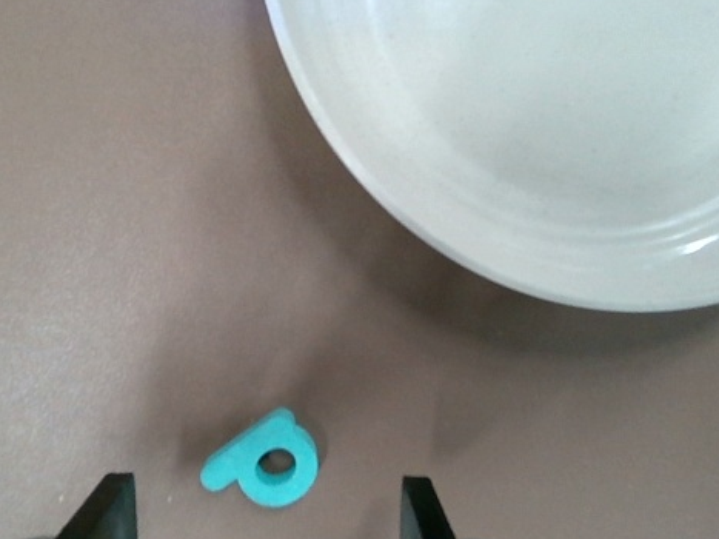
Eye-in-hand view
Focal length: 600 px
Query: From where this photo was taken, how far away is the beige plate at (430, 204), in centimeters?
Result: 15.9 cm
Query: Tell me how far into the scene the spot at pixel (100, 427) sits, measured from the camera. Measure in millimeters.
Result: 171 mm
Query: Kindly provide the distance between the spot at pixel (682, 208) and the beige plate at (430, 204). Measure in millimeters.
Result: 78 mm
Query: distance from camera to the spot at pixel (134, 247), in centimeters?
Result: 16.9 cm
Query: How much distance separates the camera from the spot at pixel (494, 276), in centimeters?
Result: 15.2 cm
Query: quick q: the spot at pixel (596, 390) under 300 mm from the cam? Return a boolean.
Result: true
